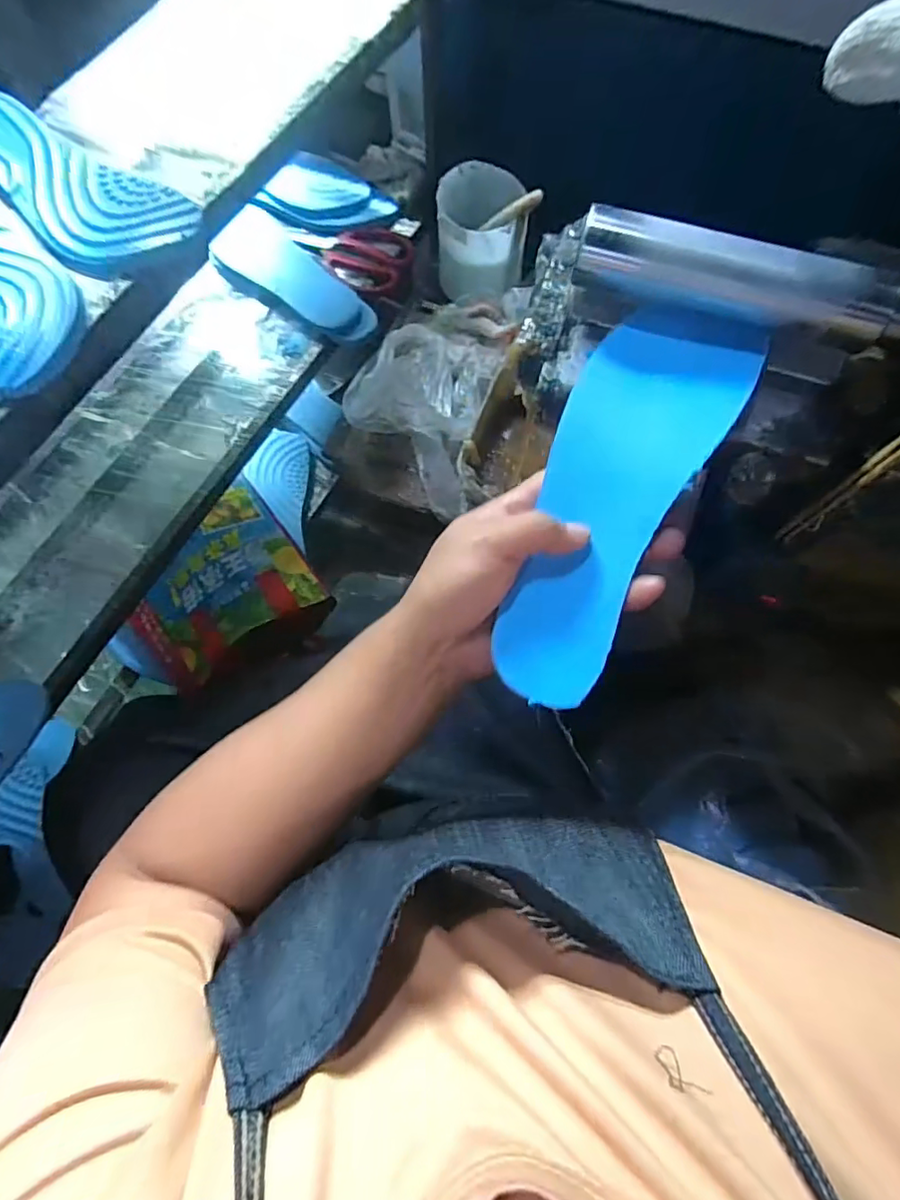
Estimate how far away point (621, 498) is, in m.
0.28
